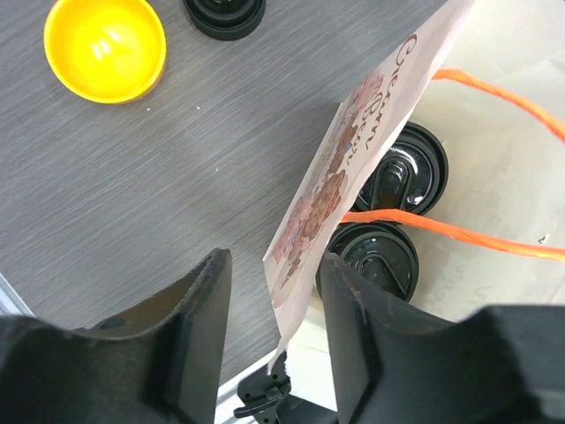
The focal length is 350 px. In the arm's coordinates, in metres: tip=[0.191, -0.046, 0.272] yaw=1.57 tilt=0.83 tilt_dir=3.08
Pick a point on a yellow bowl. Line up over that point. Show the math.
Yellow bowl: pixel (104, 44)
Spot straight below the gripper: (264, 219)
Error right in the picture ≈ -0.167 m
Error up in the picture ≈ 0.186 m
Picture right, in the arm's axes = (cos(yaw), sin(yaw)) = (cos(1.57), sin(1.57)) = (0.001, 1.000)
Picture up, in the arm's axes = (-sin(yaw), cos(yaw)) = (-1.000, 0.001)
Move = error right × picture right + error up × picture up = -0.167 × (0.001, 1.000) + 0.186 × (-1.000, 0.001) = (-0.186, -0.167) m
Target = tip + move = (0.191, -0.046) + (-0.186, -0.167) = (0.005, -0.213) m
Length of the move = √((-0.186)² + (-0.167)²) = 0.250 m
Lined up before the move (within 0.02 m)? 0.250 ≥ 0.02, so no
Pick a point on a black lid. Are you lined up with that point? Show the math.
Black lid: pixel (409, 180)
Spot straight below the gripper: (264, 219)
Error right in the picture ≈ 0.111 m
Error up in the picture ≈ 0.038 m
Picture right, in the arm's axes = (cos(yaw), sin(yaw)) = (cos(1.57), sin(1.57)) = (0.001, 1.000)
Picture up, in the arm's axes = (-sin(yaw), cos(yaw)) = (-1.000, 0.001)
Move = error right × picture right + error up × picture up = 0.111 × (0.001, 1.000) + 0.038 × (-1.000, 0.001) = (-0.038, 0.111) m
Target = tip + move = (0.191, -0.046) + (-0.038, 0.111) = (0.153, 0.065) m
Length of the move = √((-0.038)² + 0.111²) = 0.117 m
Lined up (within 0.02 m)? 0.117 ≥ 0.02, so no
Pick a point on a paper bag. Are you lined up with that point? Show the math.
Paper bag: pixel (505, 192)
Spot straight below the gripper: (264, 219)
Error right in the picture ≈ 0.170 m
Error up in the picture ≈ 0.029 m
Picture right, in the arm's axes = (cos(yaw), sin(yaw)) = (cos(1.57), sin(1.57)) = (0.001, 1.000)
Picture up, in the arm's axes = (-sin(yaw), cos(yaw)) = (-1.000, 0.001)
Move = error right × picture right + error up × picture up = 0.170 × (0.001, 1.000) + 0.029 × (-1.000, 0.001) = (-0.029, 0.170) m
Target = tip + move = (0.191, -0.046) + (-0.029, 0.170) = (0.162, 0.124) m
Length of the move = √((-0.029)² + 0.170²) = 0.172 m
Lined up (within 0.02 m)? 0.172 ≥ 0.02, so no
